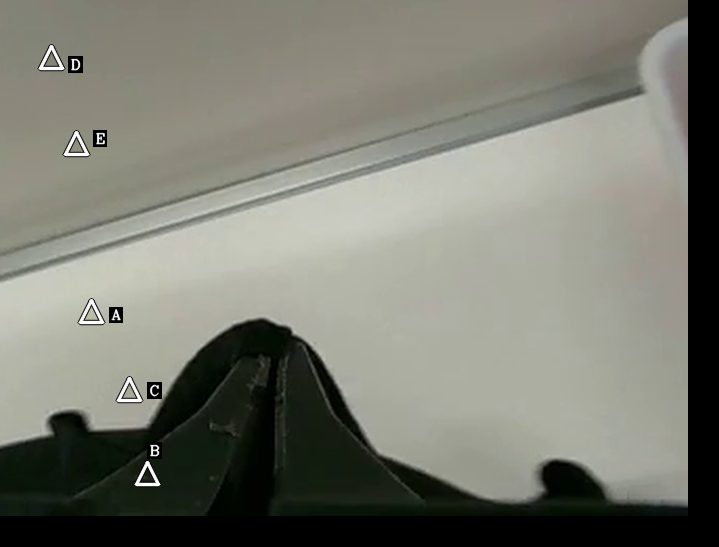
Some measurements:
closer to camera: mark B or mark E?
Mark B is closest.

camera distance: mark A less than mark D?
No

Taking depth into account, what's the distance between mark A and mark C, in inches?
It comes to 3.5 inches.

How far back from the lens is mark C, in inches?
It's about 26.4 inches away.

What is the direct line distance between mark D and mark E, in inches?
roughly 3.9 inches

